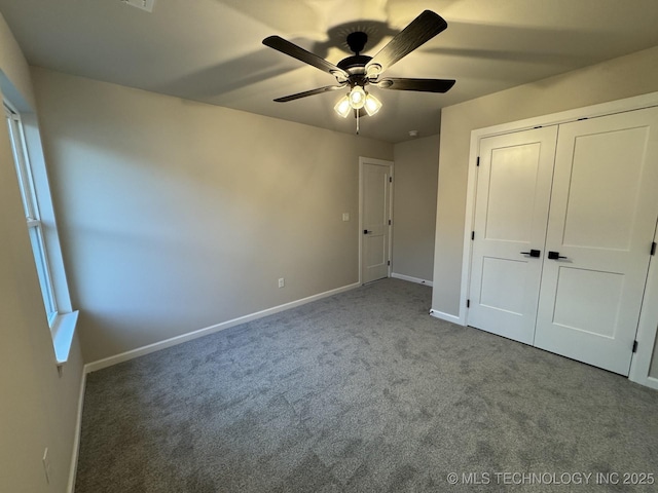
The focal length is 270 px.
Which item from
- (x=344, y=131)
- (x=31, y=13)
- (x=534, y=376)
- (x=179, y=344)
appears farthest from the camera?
(x=344, y=131)

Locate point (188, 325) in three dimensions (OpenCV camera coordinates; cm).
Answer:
(-149, 84, 283)

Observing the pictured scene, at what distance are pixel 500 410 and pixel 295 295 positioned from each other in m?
2.53

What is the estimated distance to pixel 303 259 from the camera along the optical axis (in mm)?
3754

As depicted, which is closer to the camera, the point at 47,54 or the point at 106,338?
the point at 47,54

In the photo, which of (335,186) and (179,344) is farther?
(335,186)

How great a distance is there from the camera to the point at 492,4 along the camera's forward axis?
4.61 feet

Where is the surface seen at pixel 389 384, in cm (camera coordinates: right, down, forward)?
(48, 109, 211)

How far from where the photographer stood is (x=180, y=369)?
2.36m

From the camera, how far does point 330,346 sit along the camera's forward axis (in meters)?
2.67

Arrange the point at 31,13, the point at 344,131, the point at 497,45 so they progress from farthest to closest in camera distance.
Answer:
the point at 344,131 → the point at 497,45 → the point at 31,13

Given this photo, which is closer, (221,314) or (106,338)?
(106,338)

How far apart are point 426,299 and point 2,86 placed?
14.4 ft

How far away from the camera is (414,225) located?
4.68 m

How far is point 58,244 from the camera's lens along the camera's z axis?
6.88 feet

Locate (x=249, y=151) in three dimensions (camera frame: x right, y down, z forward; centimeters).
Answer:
(-92, -109, 307)

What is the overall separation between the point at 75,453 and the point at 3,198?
146 cm

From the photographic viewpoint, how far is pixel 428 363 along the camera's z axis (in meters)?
2.38

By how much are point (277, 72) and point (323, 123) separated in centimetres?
148

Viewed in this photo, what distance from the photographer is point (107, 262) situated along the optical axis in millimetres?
2350

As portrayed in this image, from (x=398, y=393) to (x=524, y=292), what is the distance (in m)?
1.67

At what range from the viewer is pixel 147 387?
2.12 meters

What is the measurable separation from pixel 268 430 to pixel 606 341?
277 centimetres
